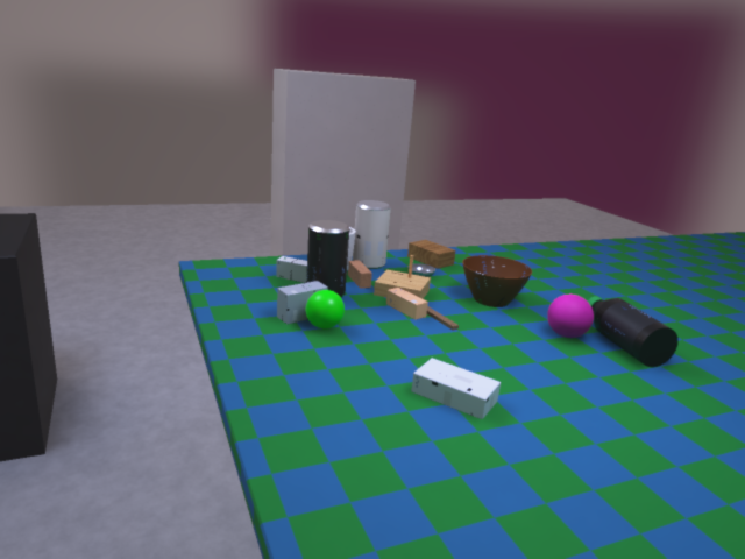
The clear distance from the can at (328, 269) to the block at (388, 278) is 50 millimeters.
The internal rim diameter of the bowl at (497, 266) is 115 millimeters.
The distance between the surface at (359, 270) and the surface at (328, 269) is 101 millimeters.
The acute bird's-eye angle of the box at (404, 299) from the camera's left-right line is 50 deg.
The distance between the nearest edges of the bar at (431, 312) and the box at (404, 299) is 8 millimeters.
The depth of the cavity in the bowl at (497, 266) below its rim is 60 millimeters.
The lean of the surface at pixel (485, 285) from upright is 23 deg.
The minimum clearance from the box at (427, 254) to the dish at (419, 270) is 29 millimeters.
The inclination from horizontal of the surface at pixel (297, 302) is 90 deg.
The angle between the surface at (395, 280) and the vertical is 88 deg.
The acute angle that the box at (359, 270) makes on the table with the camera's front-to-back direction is 22 deg.
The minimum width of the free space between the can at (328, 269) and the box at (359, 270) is 36 millimeters.
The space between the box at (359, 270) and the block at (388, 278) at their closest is 15 millimeters.
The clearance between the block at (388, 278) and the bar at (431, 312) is 21 millimeters.
